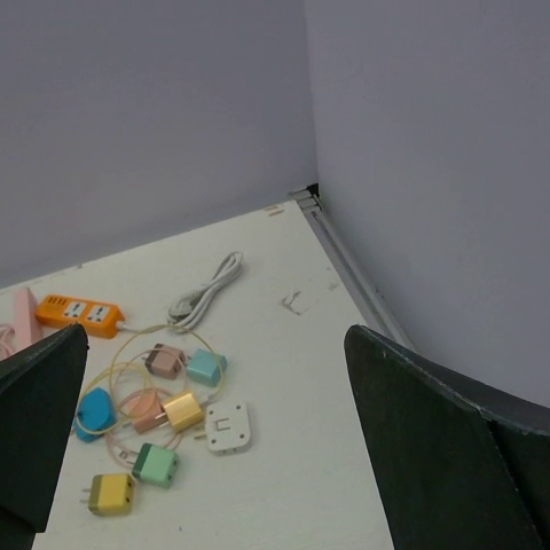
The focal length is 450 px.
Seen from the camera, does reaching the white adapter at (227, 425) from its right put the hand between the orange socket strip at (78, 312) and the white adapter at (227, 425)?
No.
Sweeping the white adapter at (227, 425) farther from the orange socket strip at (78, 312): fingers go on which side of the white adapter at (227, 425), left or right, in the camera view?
Left.
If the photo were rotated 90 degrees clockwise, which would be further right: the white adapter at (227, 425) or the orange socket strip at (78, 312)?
The orange socket strip.
